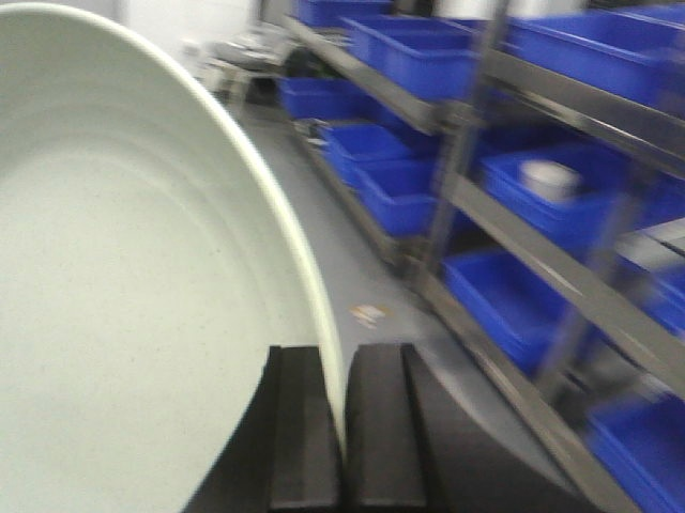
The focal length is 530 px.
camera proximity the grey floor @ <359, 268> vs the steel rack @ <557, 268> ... the steel rack
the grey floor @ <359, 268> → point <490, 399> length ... 82 cm
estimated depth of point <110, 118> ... 15 cm
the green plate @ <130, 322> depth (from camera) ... 16 cm
